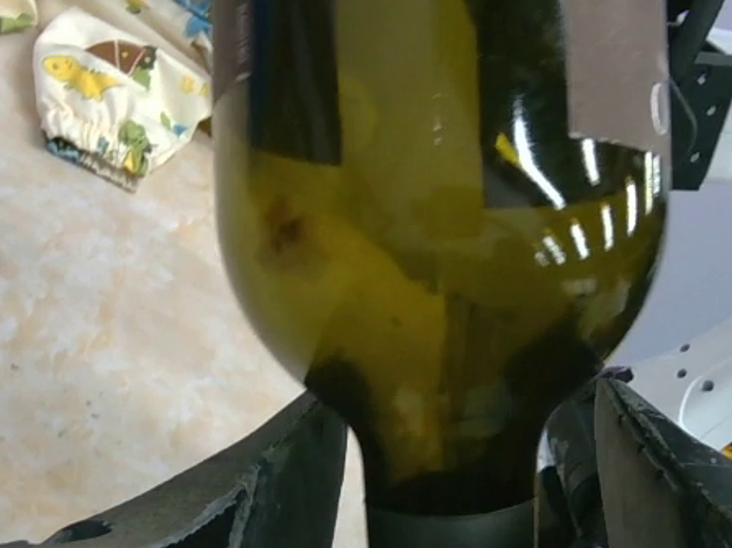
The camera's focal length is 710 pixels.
Along the camera's viewing axis, the surface at (573,267) is 8.8 centimetres out.
Along the camera's viewing axis, the surface at (379,193) is 8.6 centimetres out.
Along the camera's viewing axis, the surface at (261,354) is 49.1 centimetres out.
Along the camera's viewing axis, the surface at (177,28) is 61.9 centimetres out.
